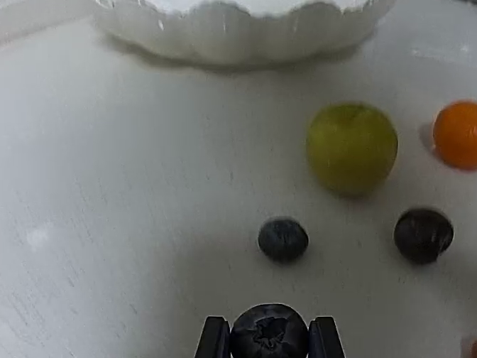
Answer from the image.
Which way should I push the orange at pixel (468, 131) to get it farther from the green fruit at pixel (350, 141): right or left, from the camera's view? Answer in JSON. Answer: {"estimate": "right"}
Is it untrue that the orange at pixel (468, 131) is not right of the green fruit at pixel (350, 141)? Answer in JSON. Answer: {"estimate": "yes"}
